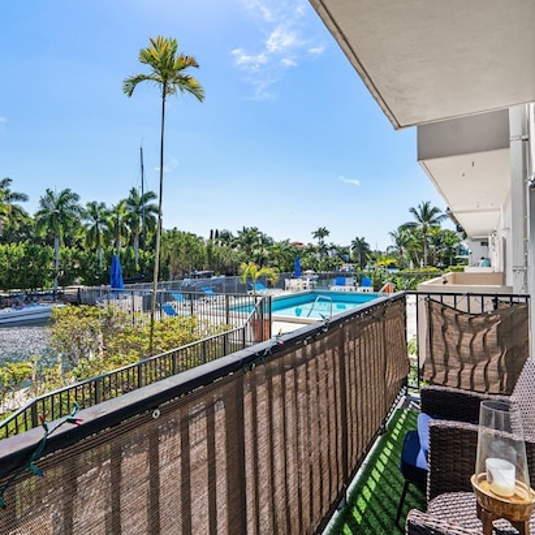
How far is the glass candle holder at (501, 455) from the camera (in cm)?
125.7
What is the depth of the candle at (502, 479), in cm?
123.0
